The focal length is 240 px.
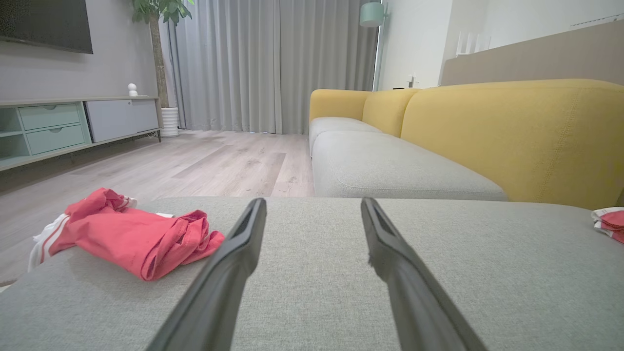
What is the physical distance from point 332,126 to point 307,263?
5.683 feet

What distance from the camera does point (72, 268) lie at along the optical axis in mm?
273

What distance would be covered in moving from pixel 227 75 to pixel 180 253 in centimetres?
374.6

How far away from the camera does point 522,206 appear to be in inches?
19.51

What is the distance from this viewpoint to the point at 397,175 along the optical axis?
735 mm

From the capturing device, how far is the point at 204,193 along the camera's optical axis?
1.417 meters

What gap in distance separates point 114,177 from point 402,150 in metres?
1.822

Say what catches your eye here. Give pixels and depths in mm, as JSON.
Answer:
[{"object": "TV cabinet", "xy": [58, 126], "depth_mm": 1507}]

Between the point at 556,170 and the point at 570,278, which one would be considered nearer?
the point at 570,278

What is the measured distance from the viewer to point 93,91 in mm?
2136

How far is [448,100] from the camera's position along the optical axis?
1.149 meters

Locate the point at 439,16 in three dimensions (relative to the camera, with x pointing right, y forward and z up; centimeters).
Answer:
(97.0, 176.0, 129.6)

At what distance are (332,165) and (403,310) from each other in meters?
0.822

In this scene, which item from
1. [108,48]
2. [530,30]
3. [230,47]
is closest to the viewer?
[530,30]

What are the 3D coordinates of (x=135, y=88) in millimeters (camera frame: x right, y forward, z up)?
(-1886, 2473, 1044)

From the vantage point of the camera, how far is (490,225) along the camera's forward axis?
0.382 metres

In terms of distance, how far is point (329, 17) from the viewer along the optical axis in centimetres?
323.9

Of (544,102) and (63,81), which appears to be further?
(63,81)
